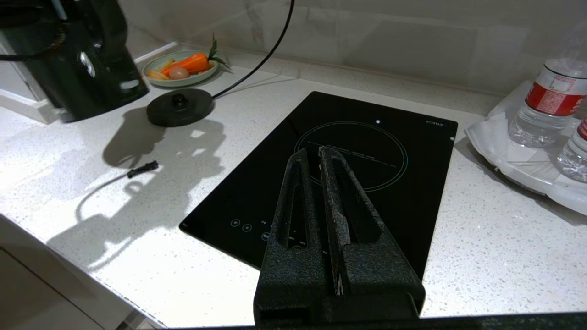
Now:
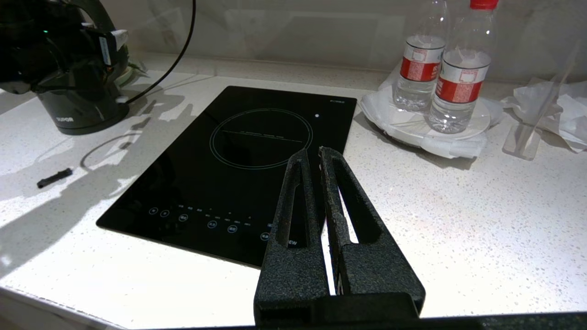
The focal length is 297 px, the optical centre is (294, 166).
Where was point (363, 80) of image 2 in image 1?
[467, 101]
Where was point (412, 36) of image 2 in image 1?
[555, 59]
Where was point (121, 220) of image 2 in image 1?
[203, 227]
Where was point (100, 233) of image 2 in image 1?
[182, 238]
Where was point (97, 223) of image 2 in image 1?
[180, 226]
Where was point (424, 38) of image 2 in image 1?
[571, 63]
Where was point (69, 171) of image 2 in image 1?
[156, 164]
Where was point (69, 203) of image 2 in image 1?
[154, 198]
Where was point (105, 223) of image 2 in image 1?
[187, 228]
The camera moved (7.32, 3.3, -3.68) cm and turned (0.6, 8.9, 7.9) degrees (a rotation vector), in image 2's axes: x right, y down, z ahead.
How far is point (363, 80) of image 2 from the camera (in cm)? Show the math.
In image 1: (467, 101)
Lens distortion: small
Corrected for the turn = (467, 101) rotated by (-0.6, -8.9, -7.9) degrees = (400, 90)
Shift in x = 400 - 363 = 37 px
Pixels from centre = 400 - 294 = 106 px
Depth = (focal length · move right - pixels from centre · move ahead) / shift = (297 · 7.32 - 106 · (-3.68)) / 37 = (2174.04 - (-390.08)) / 37 = 2564.12 / 37 = 69.3 cm
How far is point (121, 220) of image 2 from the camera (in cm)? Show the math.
In image 1: (203, 227)
Lens distortion: small
Corrected for the turn = (203, 227) rotated by (-0.6, -8.9, -7.9) degrees = (160, 250)
Shift in x = 160 - 121 = 39 px
Pixels from centre = 160 - 294 = -134 px
Depth = (focal length · move right - pixels from centre · move ahead) / shift = (297 · 7.32 - (-134) · (-3.68)) / 39 = (2174.04 - 493.12) / 39 = 1680.92 / 39 = 43.1 cm
